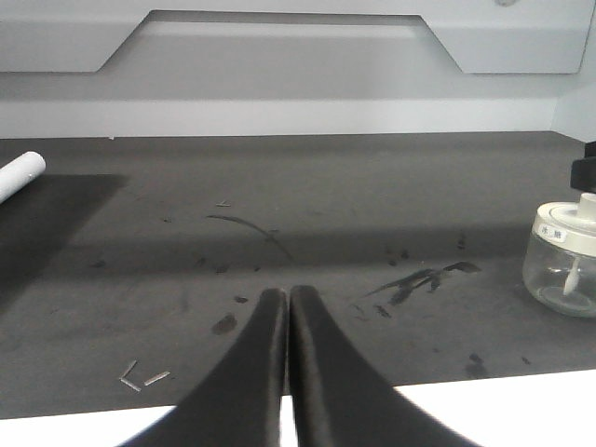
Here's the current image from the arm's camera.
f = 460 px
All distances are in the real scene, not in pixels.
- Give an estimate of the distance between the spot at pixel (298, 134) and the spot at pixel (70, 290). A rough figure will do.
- Approximately 65 cm.
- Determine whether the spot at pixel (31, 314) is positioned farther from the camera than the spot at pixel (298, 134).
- No.
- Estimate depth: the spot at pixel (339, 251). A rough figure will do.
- Approximately 51 cm.
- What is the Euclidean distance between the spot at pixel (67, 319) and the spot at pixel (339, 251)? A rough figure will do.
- Approximately 28 cm.
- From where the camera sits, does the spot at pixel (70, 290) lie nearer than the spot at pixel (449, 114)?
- Yes.
